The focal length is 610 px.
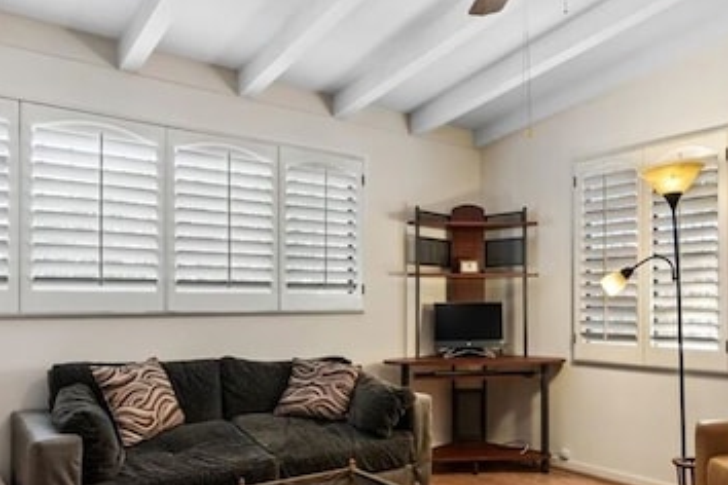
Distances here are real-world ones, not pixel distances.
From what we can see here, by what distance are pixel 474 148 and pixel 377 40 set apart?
5.57ft

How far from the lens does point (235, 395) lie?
366 centimetres

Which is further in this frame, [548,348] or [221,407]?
[548,348]

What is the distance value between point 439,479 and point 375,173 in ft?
7.31

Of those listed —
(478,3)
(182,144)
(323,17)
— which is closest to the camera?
(478,3)

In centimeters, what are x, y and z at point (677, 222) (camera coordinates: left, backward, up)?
(-189, -343, 12)

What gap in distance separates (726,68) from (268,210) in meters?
2.90

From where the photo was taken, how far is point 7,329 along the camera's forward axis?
3.29 m

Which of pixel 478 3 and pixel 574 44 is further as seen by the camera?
pixel 574 44

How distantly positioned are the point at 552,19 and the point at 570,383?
7.78 ft

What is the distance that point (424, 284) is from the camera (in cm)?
470

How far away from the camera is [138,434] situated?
10.3 ft

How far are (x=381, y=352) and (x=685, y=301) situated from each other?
6.95ft

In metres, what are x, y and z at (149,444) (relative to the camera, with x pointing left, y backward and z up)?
(1.03, -3.10, -1.00)

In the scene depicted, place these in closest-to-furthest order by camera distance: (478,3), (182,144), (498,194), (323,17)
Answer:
(478,3)
(323,17)
(182,144)
(498,194)

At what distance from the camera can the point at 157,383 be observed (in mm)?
3354

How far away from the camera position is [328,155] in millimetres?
4362

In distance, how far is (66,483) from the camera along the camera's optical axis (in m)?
2.50

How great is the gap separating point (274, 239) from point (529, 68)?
6.38 feet

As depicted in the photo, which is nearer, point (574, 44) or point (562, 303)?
point (574, 44)

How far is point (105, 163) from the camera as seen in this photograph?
3595mm

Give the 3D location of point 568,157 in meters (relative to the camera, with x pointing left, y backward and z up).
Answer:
(-1.47, -4.22, 0.61)

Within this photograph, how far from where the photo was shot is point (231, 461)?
9.37 ft
